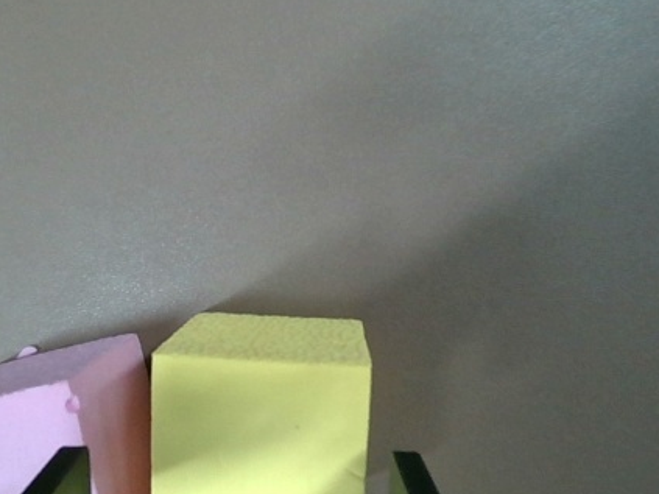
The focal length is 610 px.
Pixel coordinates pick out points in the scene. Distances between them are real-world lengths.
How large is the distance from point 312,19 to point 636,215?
0.131 metres

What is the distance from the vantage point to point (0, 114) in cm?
21.5

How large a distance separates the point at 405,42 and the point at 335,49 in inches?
0.95

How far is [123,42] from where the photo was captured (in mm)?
213

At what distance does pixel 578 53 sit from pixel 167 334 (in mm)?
174

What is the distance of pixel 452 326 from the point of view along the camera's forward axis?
8.65 inches

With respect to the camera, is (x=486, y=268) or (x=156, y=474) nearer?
(x=156, y=474)

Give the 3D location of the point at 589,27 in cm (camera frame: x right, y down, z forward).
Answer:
(8.7, -7.4, 21.2)

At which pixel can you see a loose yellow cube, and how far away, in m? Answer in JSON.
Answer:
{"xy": [259, 446], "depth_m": 0.163}

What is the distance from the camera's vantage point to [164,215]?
0.712 feet

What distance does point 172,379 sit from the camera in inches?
6.37

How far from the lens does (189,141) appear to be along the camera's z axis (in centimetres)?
21.5

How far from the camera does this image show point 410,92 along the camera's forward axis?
21.4 centimetres

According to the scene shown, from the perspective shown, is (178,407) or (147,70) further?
(147,70)

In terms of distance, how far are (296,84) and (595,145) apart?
105 millimetres

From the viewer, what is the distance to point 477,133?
215 mm

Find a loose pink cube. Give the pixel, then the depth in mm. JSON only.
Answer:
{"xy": [22, 449], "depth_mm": 163}

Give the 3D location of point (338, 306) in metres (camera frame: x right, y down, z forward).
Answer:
(0.003, 0.021, 0.220)
